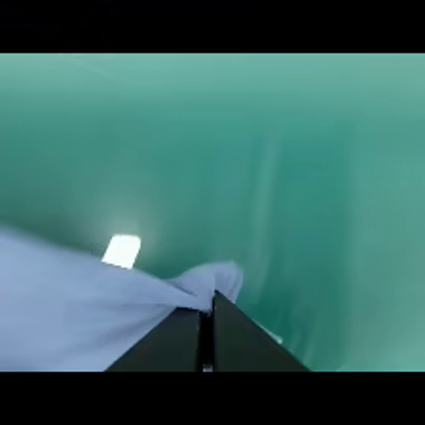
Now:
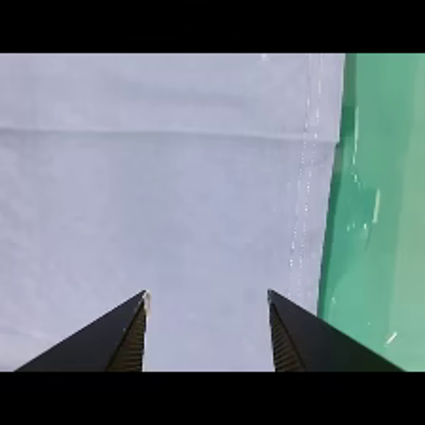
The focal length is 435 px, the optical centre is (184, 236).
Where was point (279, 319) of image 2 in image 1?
on the gripper
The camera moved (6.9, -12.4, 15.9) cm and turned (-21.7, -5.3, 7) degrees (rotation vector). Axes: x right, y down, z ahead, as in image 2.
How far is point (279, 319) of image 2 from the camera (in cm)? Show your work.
Same point in image 1: it moves with the camera, so can't triangulate
Depth by eye ~ 14.3 cm
